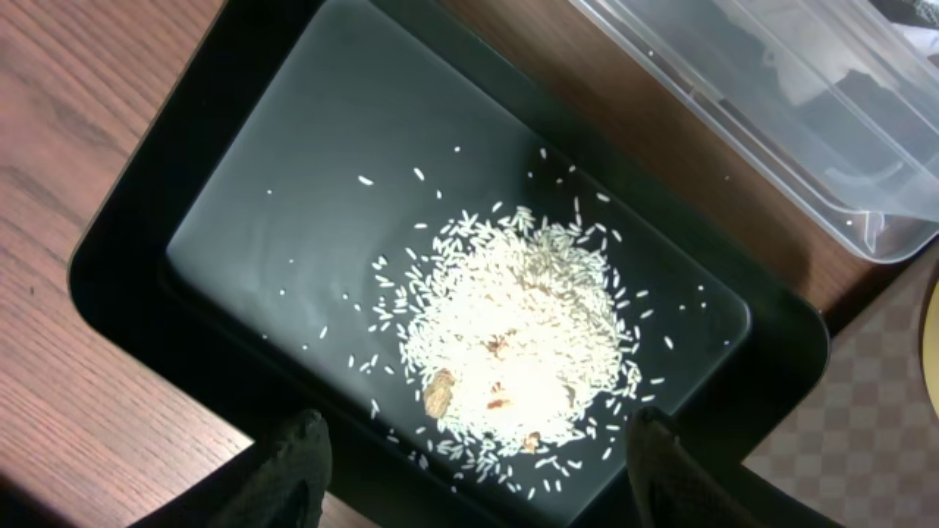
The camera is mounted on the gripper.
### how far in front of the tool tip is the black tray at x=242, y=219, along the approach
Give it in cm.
14.0 centimeters

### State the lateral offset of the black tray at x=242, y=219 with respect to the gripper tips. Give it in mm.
108 millimeters to the left

